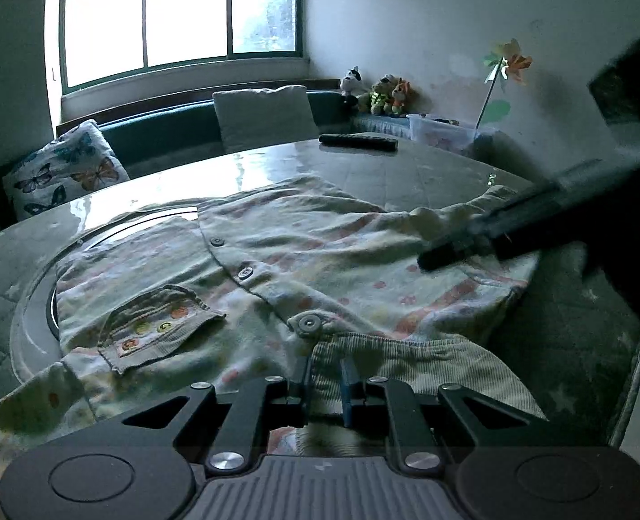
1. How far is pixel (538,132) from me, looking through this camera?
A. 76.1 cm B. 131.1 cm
B
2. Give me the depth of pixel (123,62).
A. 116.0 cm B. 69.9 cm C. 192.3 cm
C
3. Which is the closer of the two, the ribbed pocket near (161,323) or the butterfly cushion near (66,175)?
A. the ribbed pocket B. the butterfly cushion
A
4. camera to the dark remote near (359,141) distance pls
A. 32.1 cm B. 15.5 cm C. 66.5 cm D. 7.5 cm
C
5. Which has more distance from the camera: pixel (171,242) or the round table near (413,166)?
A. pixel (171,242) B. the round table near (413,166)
B
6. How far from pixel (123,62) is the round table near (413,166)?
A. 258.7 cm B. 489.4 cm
A
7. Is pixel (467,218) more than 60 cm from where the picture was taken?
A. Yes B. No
B
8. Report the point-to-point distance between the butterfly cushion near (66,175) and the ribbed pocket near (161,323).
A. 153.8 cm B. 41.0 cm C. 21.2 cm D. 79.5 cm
A
